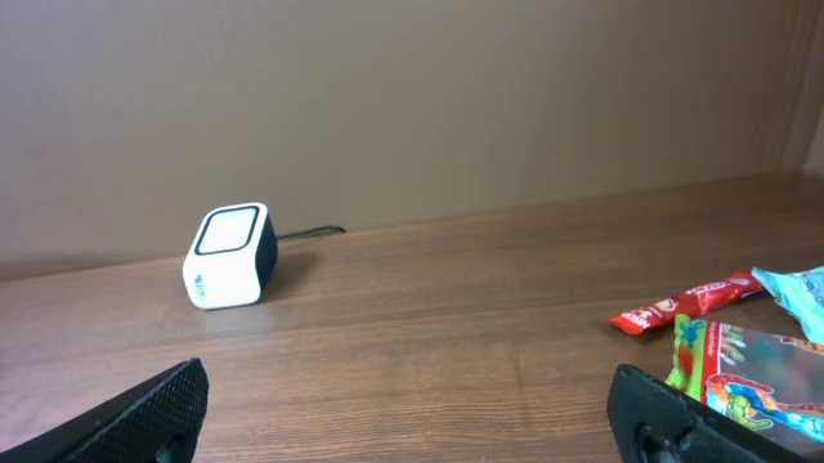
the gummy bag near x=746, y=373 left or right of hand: Right
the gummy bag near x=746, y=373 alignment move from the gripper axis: Right: 21.8 cm / down: 12.5 cm
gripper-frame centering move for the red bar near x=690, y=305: Right: 24.7 cm / down: 14.0 cm
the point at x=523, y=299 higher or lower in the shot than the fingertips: Higher
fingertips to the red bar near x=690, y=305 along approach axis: 23.4 cm
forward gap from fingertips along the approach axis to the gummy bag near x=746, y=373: 13.5 cm
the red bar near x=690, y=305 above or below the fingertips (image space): Above
